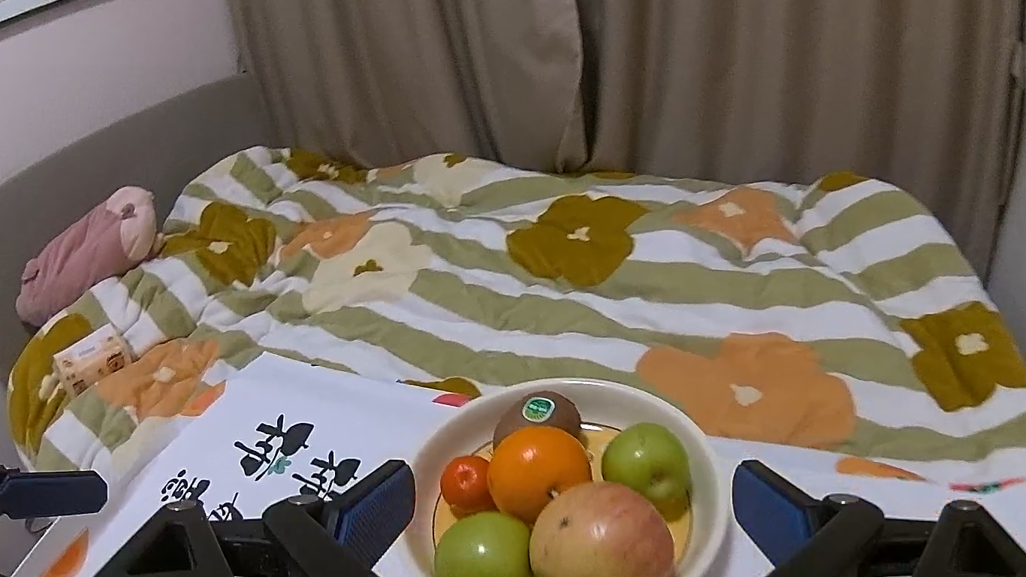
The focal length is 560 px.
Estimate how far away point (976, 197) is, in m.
1.04
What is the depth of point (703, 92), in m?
1.18
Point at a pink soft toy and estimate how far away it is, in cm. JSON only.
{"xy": [112, 237], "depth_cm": 85.5}
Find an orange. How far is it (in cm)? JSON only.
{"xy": [538, 461], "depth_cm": 30.3}
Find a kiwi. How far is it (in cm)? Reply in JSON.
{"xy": [542, 406], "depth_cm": 36.3}
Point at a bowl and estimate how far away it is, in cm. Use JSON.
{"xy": [605, 403], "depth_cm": 39.1}
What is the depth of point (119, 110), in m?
1.04
